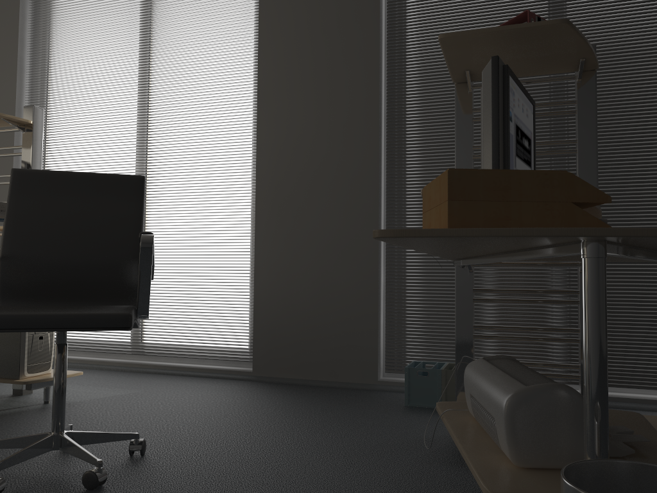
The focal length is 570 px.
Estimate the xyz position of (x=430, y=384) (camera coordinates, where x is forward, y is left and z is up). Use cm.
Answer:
(284, -51, -69)

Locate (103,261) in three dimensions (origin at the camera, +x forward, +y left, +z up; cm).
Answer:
(212, 84, -6)

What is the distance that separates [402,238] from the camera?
1030 millimetres

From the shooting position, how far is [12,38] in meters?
4.32

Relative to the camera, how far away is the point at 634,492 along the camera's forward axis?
869 mm

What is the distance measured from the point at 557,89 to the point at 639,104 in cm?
41

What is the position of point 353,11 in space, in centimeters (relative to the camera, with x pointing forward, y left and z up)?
(346, -15, 142)

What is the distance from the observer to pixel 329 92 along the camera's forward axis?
3477 millimetres

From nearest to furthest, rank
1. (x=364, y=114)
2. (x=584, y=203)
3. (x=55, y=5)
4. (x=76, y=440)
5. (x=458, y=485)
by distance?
(x=584, y=203) → (x=458, y=485) → (x=76, y=440) → (x=364, y=114) → (x=55, y=5)

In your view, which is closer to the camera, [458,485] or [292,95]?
[458,485]

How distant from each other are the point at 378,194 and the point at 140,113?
187cm

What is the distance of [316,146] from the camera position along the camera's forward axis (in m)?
3.49

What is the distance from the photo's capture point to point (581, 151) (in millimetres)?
2210

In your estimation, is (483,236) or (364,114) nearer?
(483,236)

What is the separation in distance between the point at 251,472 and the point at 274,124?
229 cm

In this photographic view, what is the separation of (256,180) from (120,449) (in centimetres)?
192

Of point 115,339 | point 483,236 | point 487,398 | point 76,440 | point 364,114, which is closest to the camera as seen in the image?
point 483,236

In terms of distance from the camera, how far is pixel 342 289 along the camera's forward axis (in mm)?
3382

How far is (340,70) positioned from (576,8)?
4.44 feet

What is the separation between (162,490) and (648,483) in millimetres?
1355

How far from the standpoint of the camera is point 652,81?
9.79 ft

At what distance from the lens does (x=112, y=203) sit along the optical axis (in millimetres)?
2207

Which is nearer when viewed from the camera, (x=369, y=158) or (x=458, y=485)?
(x=458, y=485)
